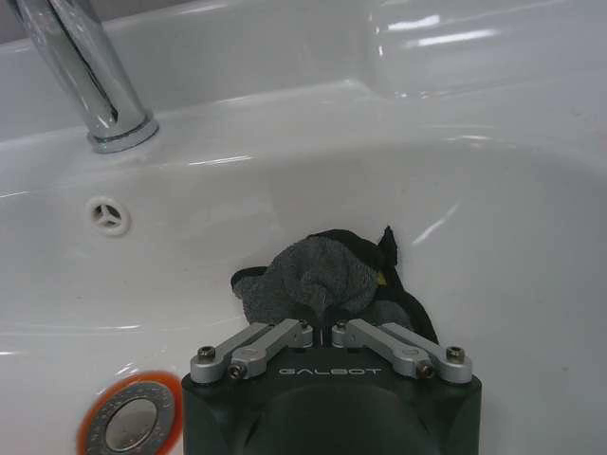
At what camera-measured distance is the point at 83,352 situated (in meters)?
0.27

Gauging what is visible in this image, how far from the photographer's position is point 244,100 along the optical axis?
0.868ft

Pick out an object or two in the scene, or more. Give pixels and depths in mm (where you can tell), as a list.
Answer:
- faucet [86, 76]: 218 mm
- dark grey towel [318, 275]

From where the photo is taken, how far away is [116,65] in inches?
8.74

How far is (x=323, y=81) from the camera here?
0.26 m

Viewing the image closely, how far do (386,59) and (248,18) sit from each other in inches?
4.12

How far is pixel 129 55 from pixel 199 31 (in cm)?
5.4

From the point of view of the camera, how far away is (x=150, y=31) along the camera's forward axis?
8.71 inches

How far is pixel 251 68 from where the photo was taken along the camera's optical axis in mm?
249

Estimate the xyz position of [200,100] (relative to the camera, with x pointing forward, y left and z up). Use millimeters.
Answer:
(267, 83, 104)

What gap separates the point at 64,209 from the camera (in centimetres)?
23.5

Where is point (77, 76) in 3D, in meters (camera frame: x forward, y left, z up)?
(0.216, 0.150, 0.102)

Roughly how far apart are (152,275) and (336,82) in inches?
8.38

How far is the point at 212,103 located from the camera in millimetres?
269

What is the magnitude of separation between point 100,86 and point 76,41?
0.03 meters
